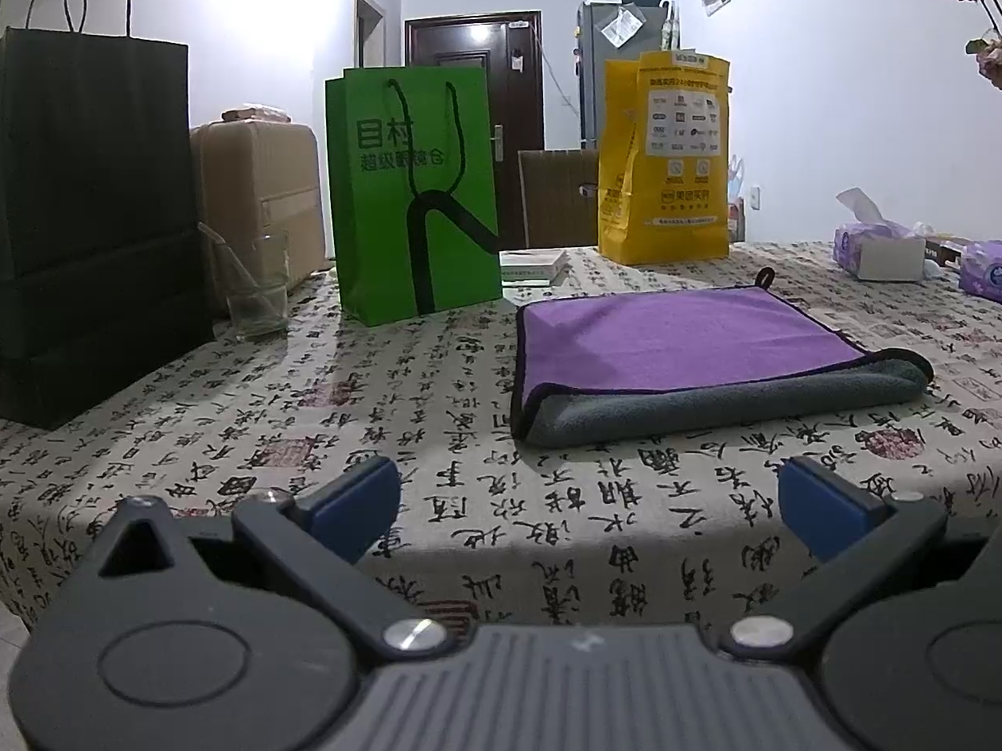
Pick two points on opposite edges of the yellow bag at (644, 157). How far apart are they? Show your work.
Physical span ≈ 19.3 cm
Endpoints: (599, 157), (726, 158)
Apparent span = √((726 − 599)² + (158 − 157)²) = 127 px
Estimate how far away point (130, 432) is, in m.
0.337
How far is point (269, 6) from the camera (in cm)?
251.5
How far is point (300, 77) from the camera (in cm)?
264.2
